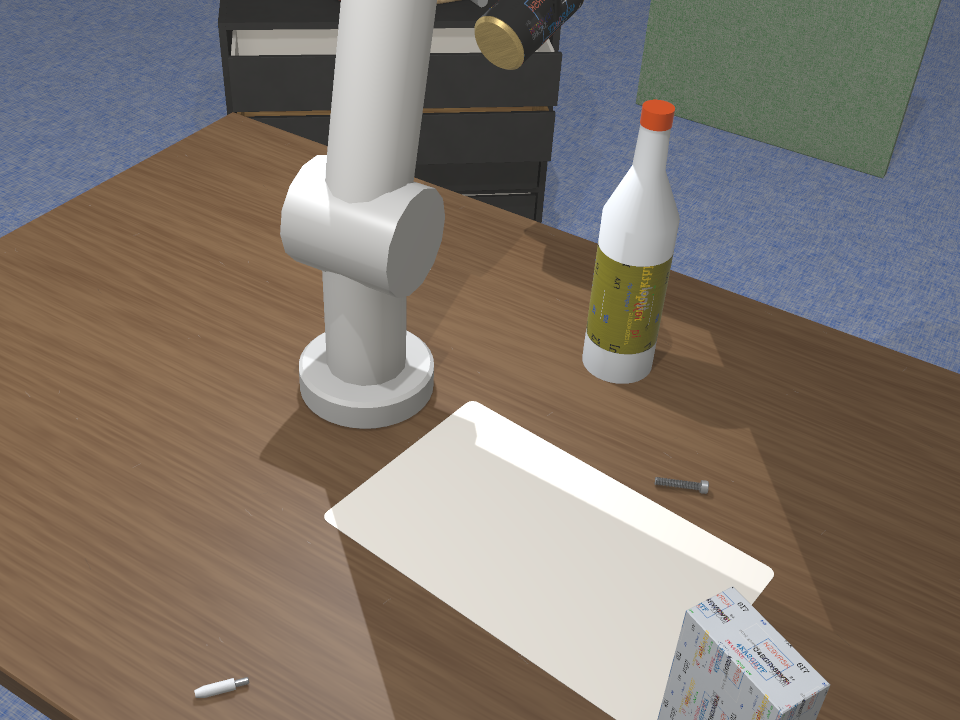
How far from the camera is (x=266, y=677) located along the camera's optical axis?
34.28 inches

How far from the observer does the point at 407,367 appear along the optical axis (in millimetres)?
1122

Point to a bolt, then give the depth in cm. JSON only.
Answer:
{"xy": [684, 484], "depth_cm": 105.0}

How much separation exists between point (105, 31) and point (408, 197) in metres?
3.502

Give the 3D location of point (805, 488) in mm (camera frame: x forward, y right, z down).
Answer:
(1065, 314, 124)

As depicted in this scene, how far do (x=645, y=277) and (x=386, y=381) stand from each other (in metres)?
0.277

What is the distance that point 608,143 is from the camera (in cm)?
355.8

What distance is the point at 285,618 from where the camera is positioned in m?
0.916

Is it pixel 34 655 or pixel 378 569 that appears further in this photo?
pixel 378 569

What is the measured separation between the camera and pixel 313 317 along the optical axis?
1238mm

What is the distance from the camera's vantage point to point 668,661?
0.901 m

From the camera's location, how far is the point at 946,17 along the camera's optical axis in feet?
14.977

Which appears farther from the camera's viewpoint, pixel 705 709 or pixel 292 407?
pixel 292 407

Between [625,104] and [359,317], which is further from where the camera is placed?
[625,104]

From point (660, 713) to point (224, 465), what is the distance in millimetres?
480

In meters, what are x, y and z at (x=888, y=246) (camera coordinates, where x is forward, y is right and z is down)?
(3.156, 1.167, -0.324)

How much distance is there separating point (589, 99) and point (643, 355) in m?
2.798

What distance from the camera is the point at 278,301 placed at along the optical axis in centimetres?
125.8
